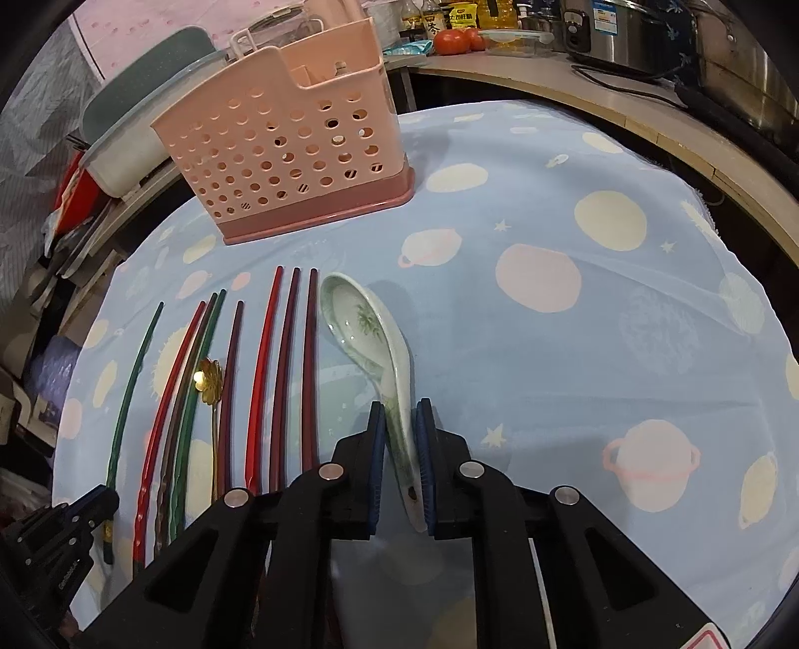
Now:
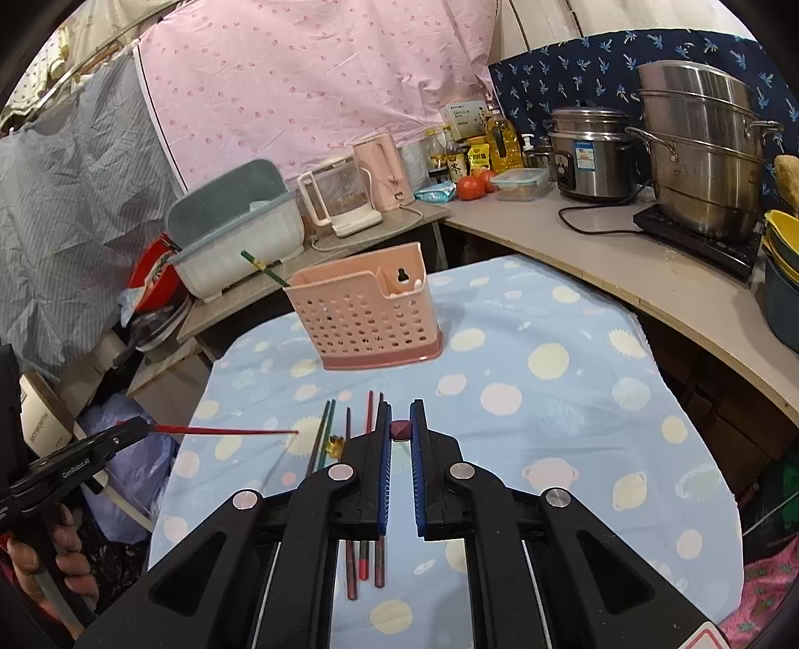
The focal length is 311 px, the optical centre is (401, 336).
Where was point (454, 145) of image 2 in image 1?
[433, 6]
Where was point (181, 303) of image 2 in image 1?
[100, 210]
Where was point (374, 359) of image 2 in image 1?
[293, 212]
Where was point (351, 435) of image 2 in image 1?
[237, 355]
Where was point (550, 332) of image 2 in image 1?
[602, 177]
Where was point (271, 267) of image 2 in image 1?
hidden
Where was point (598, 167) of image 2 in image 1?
[620, 33]
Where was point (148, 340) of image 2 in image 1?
[68, 263]
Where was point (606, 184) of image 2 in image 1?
[630, 56]
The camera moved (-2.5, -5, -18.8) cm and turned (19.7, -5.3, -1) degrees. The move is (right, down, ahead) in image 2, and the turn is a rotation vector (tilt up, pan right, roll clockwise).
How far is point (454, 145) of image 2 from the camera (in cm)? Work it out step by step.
In image 1: (433, 6)
Lens distortion: too large to triangulate
Depth by eye ≈ 100.3 cm
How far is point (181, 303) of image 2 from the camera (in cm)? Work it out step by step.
In image 1: (100, 210)
Lens distortion: too large to triangulate
Depth by eye ≈ 79.8 cm
